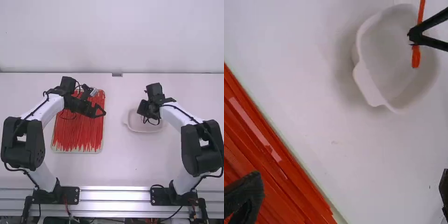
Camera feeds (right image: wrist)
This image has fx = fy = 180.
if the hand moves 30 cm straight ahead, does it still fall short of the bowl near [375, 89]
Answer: No.
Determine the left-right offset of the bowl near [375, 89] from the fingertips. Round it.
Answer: 3 cm right.
